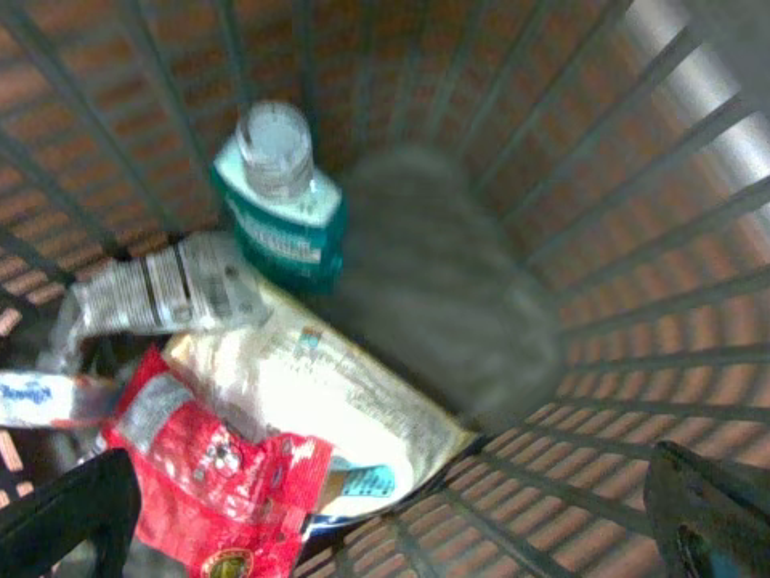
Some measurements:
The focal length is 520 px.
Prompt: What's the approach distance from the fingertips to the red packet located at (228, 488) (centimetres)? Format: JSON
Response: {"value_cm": 12.8}

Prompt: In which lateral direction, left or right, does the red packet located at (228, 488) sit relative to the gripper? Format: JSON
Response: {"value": "left"}

